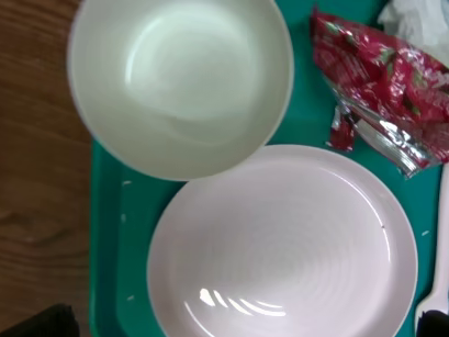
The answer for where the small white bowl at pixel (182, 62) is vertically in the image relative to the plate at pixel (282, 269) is up.
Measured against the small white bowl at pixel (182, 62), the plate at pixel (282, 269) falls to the right in the image.
